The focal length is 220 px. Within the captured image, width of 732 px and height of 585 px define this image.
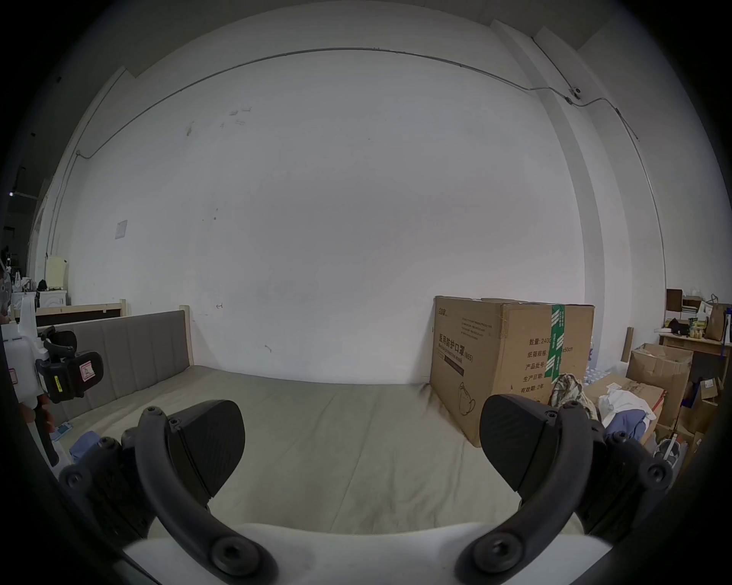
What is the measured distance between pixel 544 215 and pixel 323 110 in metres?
1.724

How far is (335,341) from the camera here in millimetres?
1138

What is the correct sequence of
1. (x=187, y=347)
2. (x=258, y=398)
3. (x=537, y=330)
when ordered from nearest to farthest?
(x=537, y=330) < (x=258, y=398) < (x=187, y=347)

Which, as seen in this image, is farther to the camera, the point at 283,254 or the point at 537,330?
the point at 283,254

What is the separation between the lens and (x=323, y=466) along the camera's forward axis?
491 mm

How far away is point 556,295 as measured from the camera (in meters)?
1.172

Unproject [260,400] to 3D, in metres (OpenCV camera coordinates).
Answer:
(-0.478, 0.489, 0.833)

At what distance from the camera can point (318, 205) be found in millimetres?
1125

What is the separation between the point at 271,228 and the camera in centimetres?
112.0

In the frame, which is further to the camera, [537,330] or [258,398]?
[258,398]

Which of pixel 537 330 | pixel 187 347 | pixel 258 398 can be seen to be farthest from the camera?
pixel 187 347

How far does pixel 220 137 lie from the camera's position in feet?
3.568

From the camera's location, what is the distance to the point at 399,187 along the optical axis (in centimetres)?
113.4

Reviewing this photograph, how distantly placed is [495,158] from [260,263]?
1671mm

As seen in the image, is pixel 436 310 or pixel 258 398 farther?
pixel 436 310

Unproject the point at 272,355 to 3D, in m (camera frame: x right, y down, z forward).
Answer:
(-0.534, 0.355, 1.129)

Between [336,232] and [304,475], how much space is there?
107.8cm

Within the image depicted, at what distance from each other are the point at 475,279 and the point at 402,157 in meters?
0.849

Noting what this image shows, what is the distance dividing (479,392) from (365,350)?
0.650m

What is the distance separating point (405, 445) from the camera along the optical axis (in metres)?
0.608

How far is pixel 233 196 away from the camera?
1107 mm

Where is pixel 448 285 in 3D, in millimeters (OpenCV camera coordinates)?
(456, -41, 1151)

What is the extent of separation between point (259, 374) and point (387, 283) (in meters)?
0.913
